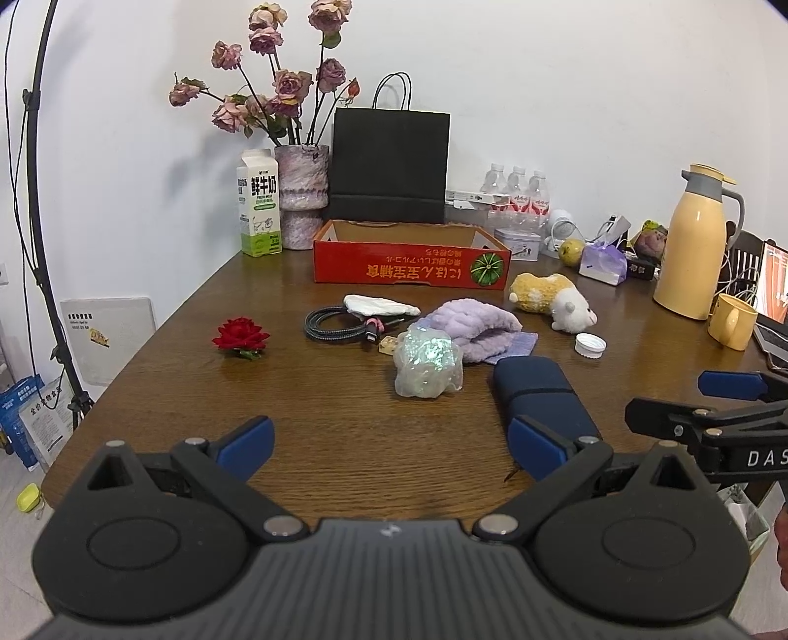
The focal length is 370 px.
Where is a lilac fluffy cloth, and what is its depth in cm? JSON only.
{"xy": [482, 330], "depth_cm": 36.9}
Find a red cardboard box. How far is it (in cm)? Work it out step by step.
Pixel: (351, 252)
Edge pixels: (313, 250), (510, 258)
Span in the image = √((510 - 313)² + (258 - 250)²) = 197 px
True span ≈ 32.8 cm
Distance = focal length · true span / span in the image = 370 · 32.8 / 197 = 61.6 cm
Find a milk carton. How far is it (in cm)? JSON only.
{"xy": [258, 174], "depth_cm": 69.0}
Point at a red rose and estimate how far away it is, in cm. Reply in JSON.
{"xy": [239, 334], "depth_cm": 36.8}
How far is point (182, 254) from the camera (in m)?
0.90
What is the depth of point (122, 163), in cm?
75.8
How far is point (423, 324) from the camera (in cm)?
39.5
